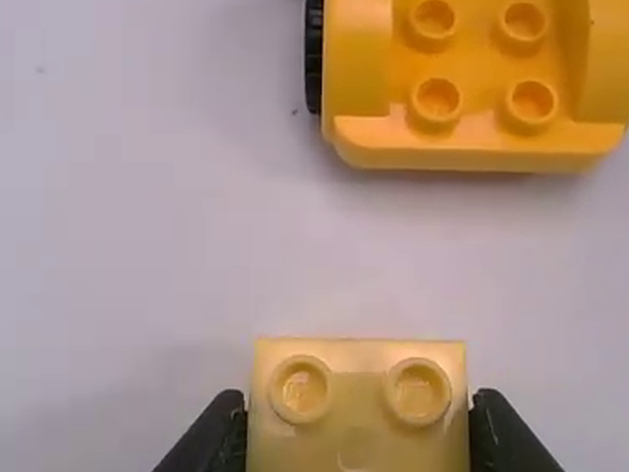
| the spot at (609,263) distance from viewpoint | 122 millimeters |
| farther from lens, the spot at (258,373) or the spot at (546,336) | the spot at (546,336) |
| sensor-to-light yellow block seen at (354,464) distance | 91 millimeters |
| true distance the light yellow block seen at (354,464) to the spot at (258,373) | 19 millimeters |
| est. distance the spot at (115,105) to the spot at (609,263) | 103 millimeters |
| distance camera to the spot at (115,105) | 133 millimeters |
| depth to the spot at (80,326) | 119 millimeters |
